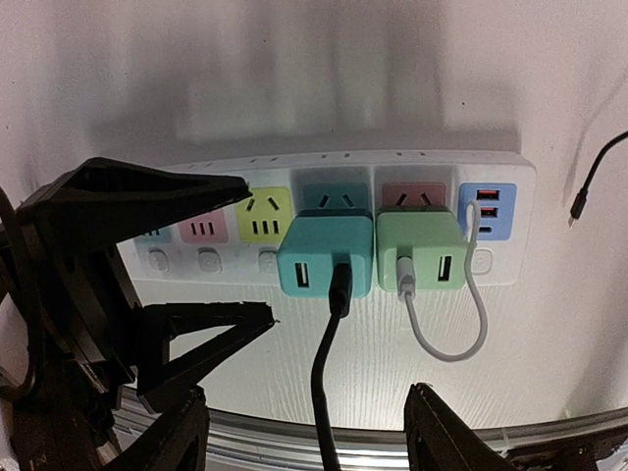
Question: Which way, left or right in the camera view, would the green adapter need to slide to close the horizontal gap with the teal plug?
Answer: Left

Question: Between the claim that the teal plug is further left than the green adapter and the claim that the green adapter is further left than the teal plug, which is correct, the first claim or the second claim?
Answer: The first claim

